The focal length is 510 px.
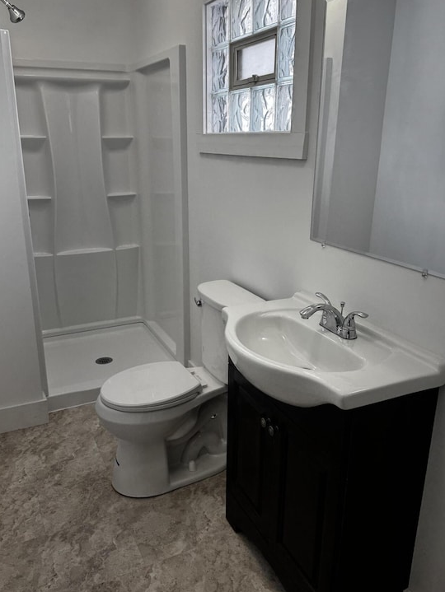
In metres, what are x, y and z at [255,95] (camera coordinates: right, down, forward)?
(0.13, -0.83, 2.06)

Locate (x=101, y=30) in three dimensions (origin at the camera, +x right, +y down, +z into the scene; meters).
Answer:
(-0.80, -1.75, 3.29)

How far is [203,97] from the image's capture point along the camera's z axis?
95.6 inches

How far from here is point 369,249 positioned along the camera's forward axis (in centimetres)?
156

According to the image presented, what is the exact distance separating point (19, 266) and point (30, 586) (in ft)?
4.48

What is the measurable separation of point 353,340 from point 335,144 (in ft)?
2.09

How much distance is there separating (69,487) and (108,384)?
50cm

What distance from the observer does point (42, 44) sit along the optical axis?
3172mm

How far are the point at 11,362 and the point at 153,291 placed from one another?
4.38ft

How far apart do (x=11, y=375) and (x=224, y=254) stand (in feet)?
4.10

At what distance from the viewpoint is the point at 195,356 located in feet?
9.83

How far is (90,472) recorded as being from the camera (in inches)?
91.5

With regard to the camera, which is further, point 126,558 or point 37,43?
point 37,43

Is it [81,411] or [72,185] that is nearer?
[81,411]

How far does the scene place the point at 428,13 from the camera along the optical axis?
50.4 inches

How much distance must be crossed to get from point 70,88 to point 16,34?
437mm

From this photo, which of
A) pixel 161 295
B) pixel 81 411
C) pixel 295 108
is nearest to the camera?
pixel 295 108

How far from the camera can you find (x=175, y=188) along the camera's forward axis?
2.90m

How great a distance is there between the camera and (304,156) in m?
1.76

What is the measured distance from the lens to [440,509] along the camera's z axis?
56.8 inches

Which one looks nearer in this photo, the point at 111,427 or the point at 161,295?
the point at 111,427

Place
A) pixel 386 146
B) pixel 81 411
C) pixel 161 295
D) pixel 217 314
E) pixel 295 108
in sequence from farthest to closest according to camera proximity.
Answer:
pixel 161 295 > pixel 81 411 > pixel 217 314 > pixel 295 108 > pixel 386 146

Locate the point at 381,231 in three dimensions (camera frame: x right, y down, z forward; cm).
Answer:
(47, -19, 151)
